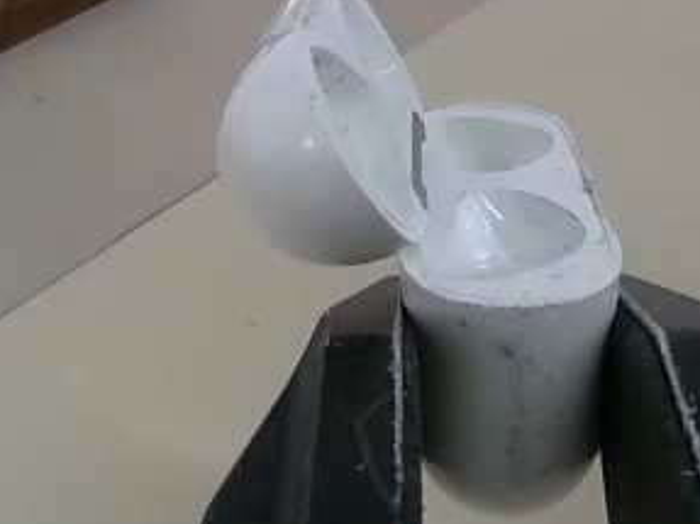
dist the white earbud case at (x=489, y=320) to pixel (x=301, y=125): 2 centimetres.
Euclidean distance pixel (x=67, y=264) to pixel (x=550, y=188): 23 centimetres.
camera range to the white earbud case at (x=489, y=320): 8 centimetres.
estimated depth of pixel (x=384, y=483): 7 centimetres.
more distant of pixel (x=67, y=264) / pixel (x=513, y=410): Pixel (x=67, y=264).
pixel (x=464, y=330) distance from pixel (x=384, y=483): 2 centimetres.
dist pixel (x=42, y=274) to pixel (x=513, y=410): 23 centimetres.
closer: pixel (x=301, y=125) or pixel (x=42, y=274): Pixel (x=301, y=125).
